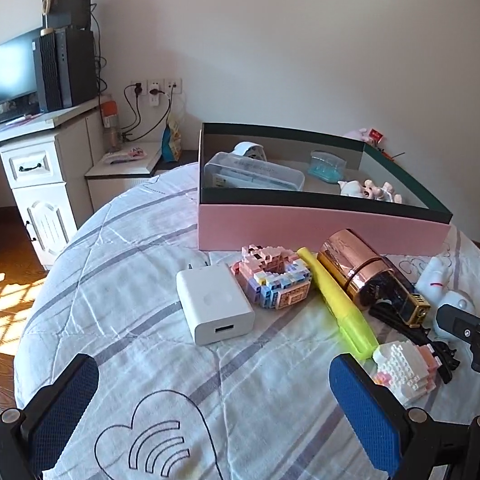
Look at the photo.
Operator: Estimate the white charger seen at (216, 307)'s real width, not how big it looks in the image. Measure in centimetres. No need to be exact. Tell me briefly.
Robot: Probably around 4 centimeters.
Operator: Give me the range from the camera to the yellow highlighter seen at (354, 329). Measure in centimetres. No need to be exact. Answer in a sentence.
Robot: It's roughly 17 centimeters from the lens.
